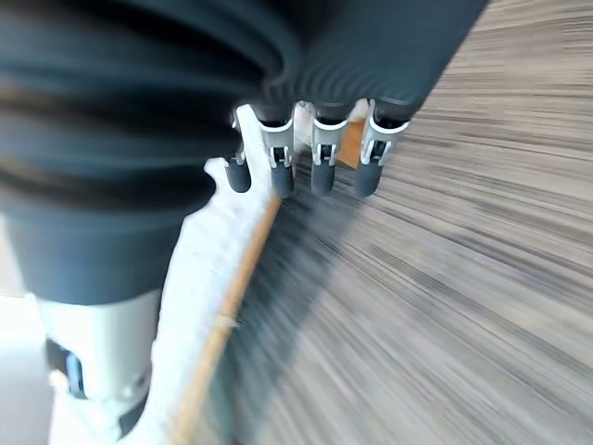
From the camera's viewpoint, is pixel (x=179, y=219) closer in than pixel (x=193, y=89)? Write 1 for yes and 0 for no. -> 0
Distance of pixel (x=208, y=150) from the lens? -> 75 millimeters
Pixel (x=31, y=175) — depth? -> 67 millimeters
please estimate depth for pixel (x=433, y=189) -> 676 millimeters
I'd like the distance from the camera to pixel (x=57, y=253). -> 84 millimeters
Estimate the distance that separates pixel (x=179, y=219) and pixel (x=57, y=253). -> 36 millimeters
